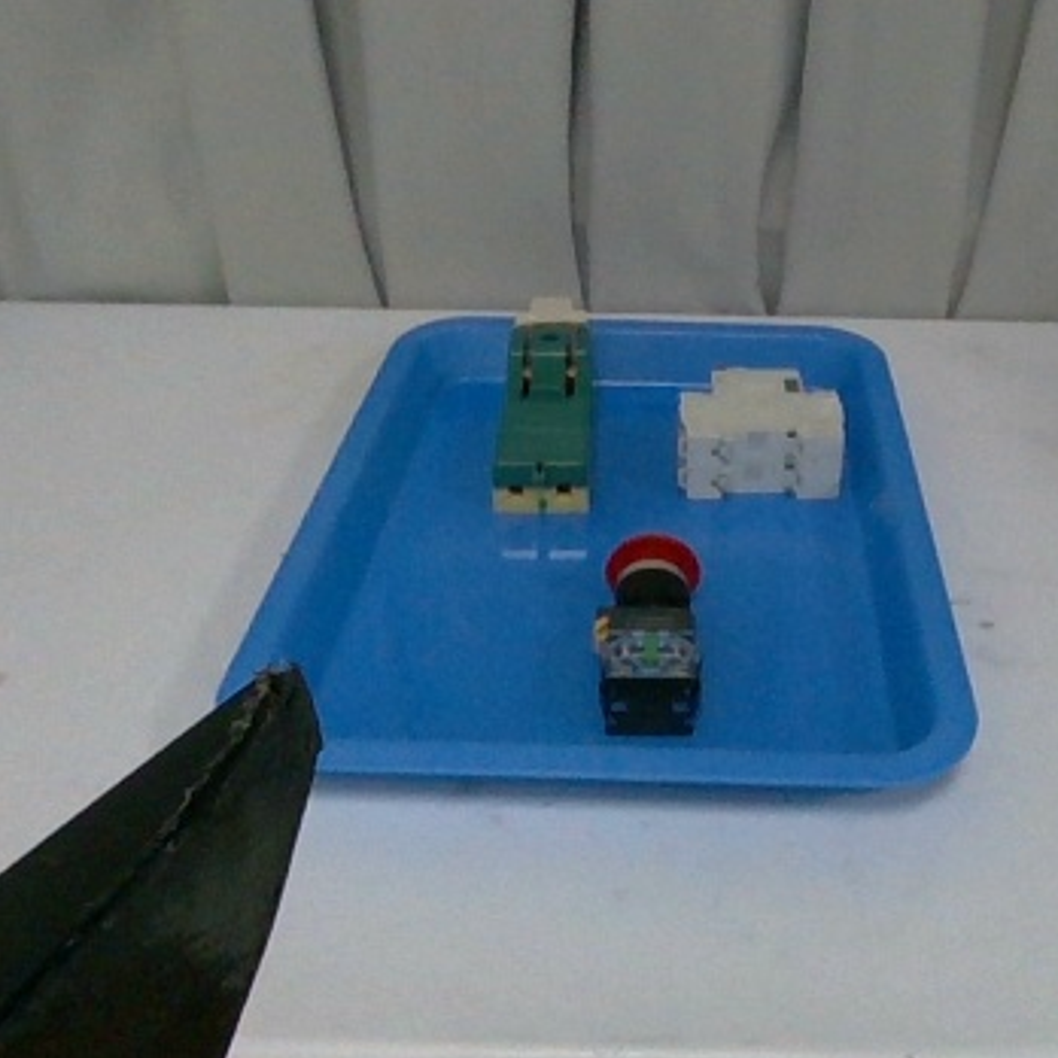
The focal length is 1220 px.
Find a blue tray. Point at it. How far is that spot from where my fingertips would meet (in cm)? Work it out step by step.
Where the fingertips would meet: pixel (783, 684), depth ≈ 10.2 cm
Blue tray: pixel (430, 615), depth ≈ 51.7 cm
Forward = object depth - fingertip depth = 51.7 - 10.2 = 41.5 cm
Right of the fingertips ≈ -11.4 cm
Down from the fingertips ≈ 5.8 cm
Total distance = sqrt(forward^2 + right^2 + down^2) = sqrt(41.5^2 + (-11.4)^2 + 5.8^2) = 43.4 cm
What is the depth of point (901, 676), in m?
0.469
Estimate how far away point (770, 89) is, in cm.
65.0
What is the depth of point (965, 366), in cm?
71.7
